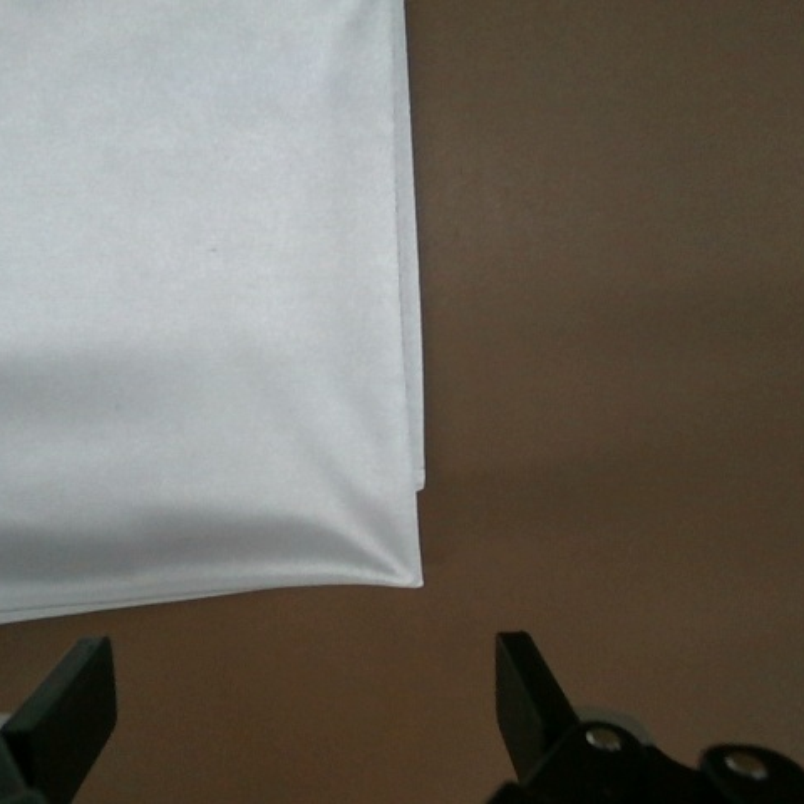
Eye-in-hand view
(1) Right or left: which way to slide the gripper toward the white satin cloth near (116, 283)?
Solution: left
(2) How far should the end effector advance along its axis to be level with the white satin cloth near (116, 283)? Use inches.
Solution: 4.6
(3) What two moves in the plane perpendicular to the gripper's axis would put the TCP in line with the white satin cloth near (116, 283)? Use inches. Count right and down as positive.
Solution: -3.3, -3.8
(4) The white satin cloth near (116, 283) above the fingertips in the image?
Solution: yes
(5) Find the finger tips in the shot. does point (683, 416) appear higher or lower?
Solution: higher
